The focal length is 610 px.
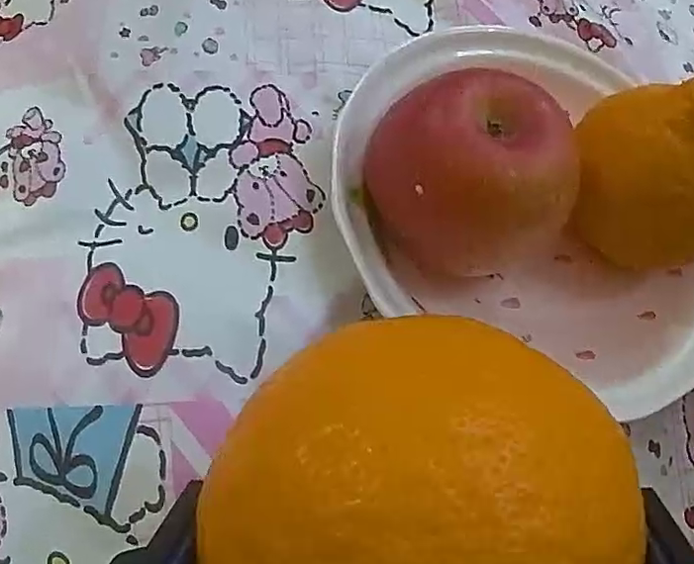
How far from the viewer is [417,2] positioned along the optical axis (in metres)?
0.309

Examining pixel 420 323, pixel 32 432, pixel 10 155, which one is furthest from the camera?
pixel 10 155

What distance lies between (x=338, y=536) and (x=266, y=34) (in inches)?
10.29

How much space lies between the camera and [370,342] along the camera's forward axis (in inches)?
3.89

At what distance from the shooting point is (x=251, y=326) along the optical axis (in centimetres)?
22.3

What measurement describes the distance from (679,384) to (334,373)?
19.2cm

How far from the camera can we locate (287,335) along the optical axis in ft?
0.738

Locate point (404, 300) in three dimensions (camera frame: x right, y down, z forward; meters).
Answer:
(0.021, 0.007, 0.227)

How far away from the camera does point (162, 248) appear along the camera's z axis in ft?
0.763

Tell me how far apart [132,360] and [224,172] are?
0.088 metres

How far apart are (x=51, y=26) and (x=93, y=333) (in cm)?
16.7

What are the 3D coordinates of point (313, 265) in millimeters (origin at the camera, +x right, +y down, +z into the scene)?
(-13, -6, 238)

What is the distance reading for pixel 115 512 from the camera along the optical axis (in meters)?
0.190

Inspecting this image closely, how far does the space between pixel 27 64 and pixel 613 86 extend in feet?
0.977

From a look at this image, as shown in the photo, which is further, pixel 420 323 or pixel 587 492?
pixel 420 323

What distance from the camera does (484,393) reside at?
0.087 meters

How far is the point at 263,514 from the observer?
0.275ft

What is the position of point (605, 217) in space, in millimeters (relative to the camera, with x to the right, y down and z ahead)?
(106, -28, 236)

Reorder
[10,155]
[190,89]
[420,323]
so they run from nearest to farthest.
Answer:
[420,323] < [10,155] < [190,89]

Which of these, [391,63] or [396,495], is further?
[391,63]

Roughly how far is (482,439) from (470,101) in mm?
155

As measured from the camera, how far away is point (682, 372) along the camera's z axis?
0.229 m

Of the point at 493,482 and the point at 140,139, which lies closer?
the point at 493,482
